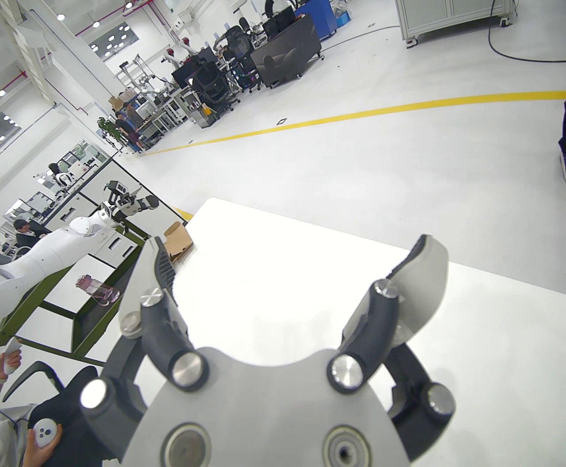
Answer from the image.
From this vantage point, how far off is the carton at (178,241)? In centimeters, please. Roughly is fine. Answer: 72 centimeters
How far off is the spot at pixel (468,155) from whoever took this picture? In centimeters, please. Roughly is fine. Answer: 107 centimeters
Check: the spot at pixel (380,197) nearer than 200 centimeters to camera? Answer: yes
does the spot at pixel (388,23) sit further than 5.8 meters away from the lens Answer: no
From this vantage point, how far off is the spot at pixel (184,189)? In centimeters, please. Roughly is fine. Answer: 256 centimeters
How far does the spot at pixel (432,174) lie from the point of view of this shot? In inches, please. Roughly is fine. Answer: 44 inches
